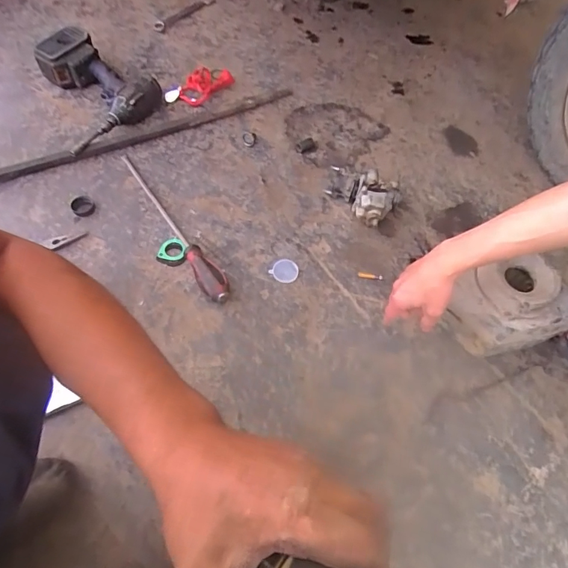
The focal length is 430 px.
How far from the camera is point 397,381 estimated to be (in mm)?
698

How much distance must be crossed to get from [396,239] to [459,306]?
209mm

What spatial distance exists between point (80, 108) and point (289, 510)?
0.985 metres

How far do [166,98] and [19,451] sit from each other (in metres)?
0.874

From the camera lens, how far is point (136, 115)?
2.984 ft

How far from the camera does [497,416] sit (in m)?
0.681

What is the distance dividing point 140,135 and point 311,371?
0.610m

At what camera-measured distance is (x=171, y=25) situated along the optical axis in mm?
1095

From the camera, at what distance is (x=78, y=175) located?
855 millimetres

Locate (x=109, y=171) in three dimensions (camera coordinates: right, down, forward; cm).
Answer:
(-34.9, -22.6, 86.6)

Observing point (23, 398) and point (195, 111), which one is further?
point (195, 111)

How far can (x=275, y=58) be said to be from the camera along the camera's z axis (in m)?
1.053

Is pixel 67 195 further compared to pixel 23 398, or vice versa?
pixel 67 195

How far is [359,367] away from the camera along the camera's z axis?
0.704m

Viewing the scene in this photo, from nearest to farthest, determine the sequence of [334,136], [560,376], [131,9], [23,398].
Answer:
[23,398] < [560,376] < [334,136] < [131,9]

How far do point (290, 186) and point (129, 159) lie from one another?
0.335 meters

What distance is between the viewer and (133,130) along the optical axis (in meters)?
0.915

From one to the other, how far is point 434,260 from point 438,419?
10.53 inches

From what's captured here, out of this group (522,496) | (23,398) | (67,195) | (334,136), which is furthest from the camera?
(334,136)

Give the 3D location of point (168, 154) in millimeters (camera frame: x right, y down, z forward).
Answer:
(-241, -270, 902)

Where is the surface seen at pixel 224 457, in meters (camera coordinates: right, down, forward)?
(-0.036, 0.104, 0.259)

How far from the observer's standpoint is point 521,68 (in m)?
1.037
